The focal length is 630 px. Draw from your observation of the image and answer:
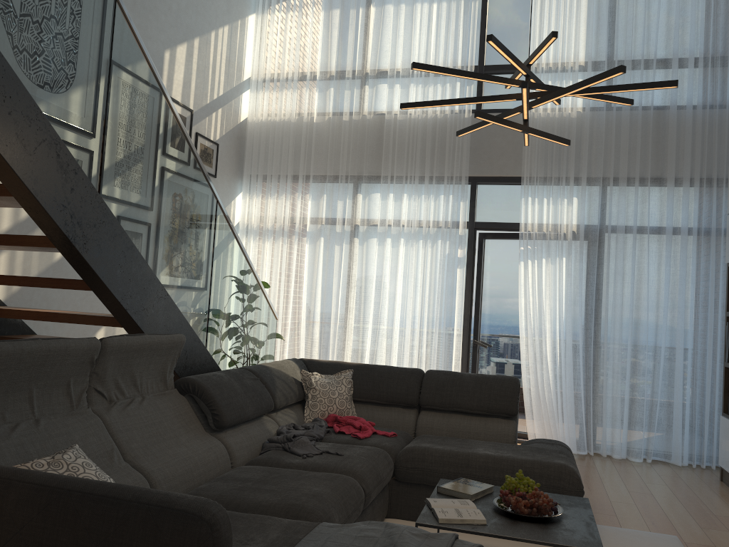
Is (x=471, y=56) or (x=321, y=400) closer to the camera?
(x=321, y=400)

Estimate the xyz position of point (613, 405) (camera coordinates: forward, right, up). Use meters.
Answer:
(5.45, 2.15, -1.14)

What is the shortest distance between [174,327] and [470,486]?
1.69 metres

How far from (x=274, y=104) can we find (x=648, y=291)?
3.99 metres

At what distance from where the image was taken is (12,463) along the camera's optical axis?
2.02 meters

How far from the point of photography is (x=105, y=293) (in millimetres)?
2829

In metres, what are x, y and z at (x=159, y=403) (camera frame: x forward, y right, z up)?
(2.92, -0.95, -0.60)

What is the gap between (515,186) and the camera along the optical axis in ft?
20.0

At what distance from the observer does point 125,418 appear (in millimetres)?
2635

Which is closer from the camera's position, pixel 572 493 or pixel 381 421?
pixel 572 493

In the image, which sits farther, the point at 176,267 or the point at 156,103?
the point at 176,267

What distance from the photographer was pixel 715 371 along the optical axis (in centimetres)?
526

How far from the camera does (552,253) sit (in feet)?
18.5

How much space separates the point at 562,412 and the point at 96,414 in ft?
13.4

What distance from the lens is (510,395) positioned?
162 inches

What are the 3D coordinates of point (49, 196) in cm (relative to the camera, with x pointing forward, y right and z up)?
(243, -121, 29)

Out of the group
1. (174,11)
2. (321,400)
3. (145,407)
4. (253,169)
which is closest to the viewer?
(145,407)

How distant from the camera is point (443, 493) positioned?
9.50 ft

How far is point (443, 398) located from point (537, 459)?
898 millimetres

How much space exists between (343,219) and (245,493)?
13.4 feet

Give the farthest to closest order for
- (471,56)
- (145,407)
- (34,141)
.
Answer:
(471,56), (145,407), (34,141)

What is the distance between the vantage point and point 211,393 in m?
3.14

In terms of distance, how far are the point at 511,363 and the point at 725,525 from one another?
2514mm
